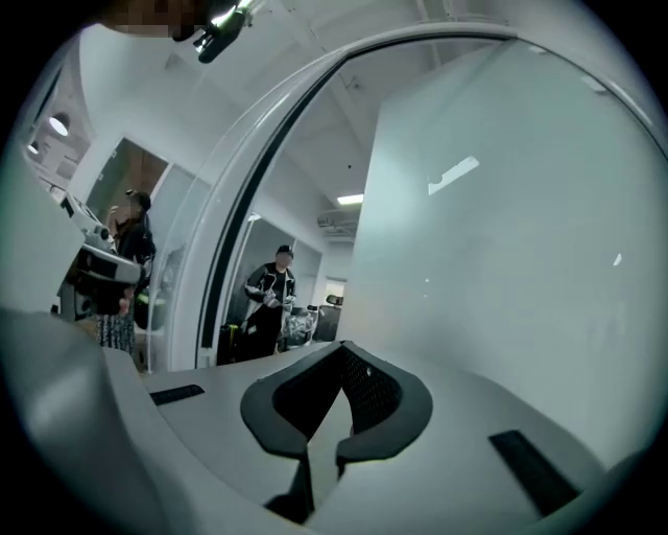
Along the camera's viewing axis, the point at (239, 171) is 24.0 cm out.
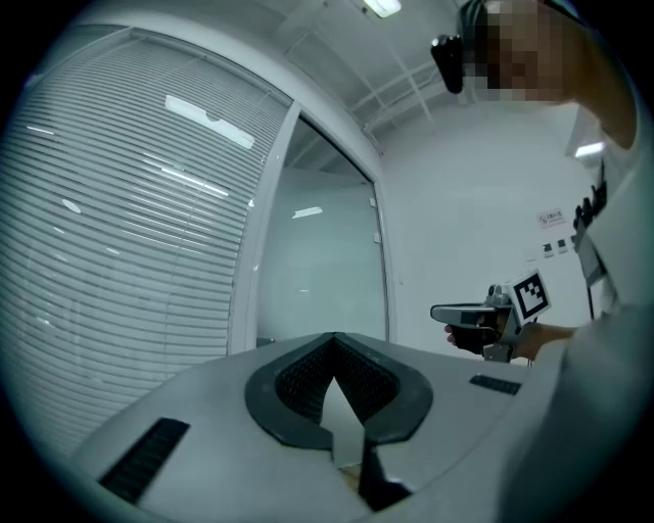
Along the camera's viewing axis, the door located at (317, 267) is 63.0 cm out.
